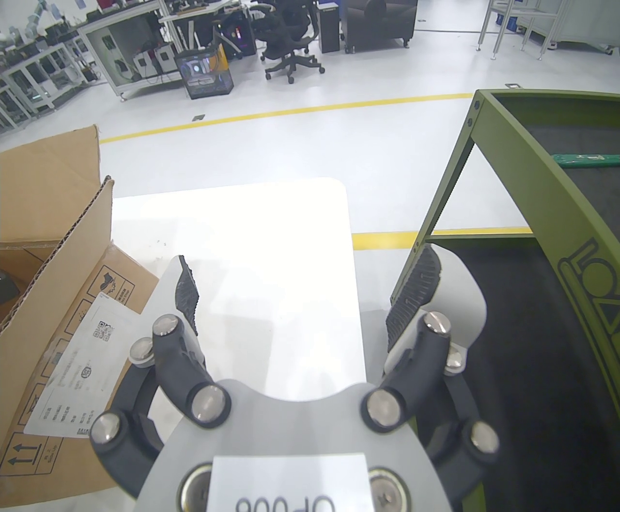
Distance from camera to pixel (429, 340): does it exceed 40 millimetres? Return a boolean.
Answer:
true
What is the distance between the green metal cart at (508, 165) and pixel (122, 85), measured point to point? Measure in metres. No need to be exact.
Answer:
approximately 4.18 metres
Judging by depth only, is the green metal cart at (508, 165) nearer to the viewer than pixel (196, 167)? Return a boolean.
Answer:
true
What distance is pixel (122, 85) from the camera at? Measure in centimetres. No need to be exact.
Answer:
approximately 286 centimetres
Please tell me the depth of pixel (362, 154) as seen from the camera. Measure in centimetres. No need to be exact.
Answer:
approximately 155 centimetres
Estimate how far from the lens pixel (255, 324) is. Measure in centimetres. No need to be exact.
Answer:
approximately 33 centimetres
